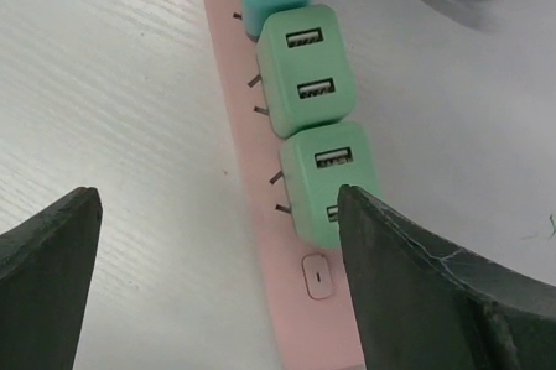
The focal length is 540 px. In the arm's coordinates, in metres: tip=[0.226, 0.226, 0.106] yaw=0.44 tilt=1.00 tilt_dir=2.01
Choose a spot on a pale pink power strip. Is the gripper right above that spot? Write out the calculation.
Pale pink power strip: pixel (302, 270)
Where the gripper would land: (219, 196)
Offset right in the picture ≈ 0.036 m
Offset up in the picture ≈ -0.032 m
Picture right, in the arm's axes = (cos(yaw), sin(yaw)) = (cos(0.44), sin(0.44)) = (0.905, 0.426)
Picture up, in the arm's axes = (-sin(yaw), cos(yaw)) = (-0.426, 0.905)
Move = offset right * picture right + offset up * picture up = 0.036 * (0.905, 0.426) + (-0.032) * (-0.426, 0.905) = (0.046, -0.014) m
Target = tip + move = (0.226, 0.226) + (0.046, -0.014) = (0.272, 0.212) m
Distance to move = sqrt(0.046^2 + (-0.014)^2) = 0.048 m
Lined up (within 0.02 m)? 0.048 >= 0.02, so no
